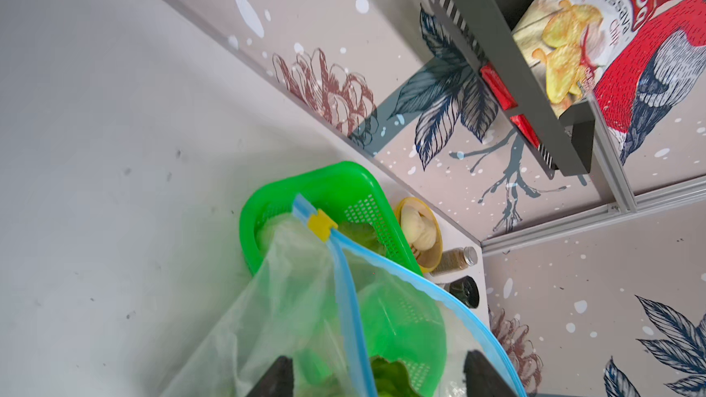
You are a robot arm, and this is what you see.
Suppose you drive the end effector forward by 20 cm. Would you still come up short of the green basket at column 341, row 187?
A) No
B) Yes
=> B
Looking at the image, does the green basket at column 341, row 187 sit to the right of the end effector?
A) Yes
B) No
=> B
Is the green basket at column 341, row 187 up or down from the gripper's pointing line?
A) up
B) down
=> B
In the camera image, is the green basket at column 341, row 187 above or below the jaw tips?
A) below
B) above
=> B
